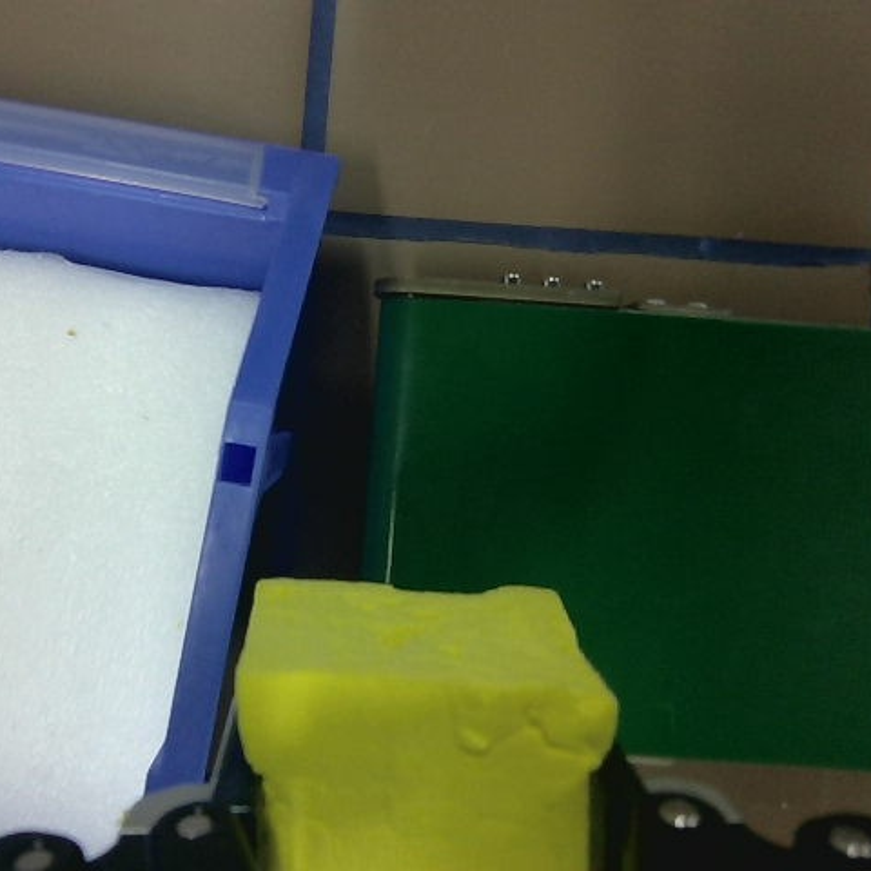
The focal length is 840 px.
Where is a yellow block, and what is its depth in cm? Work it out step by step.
Position in the image: (429, 730)
Endpoints: (240, 724), (614, 724)
Size in pixels = 614 − 240 = 374 px
Actual size ≈ 5.6 cm
Distance = focal length × actual size / size in pixels = 840 × 5.6 / 374 = 12.6 cm
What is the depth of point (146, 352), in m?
0.321
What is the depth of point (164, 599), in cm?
32.4
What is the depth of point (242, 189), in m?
0.287
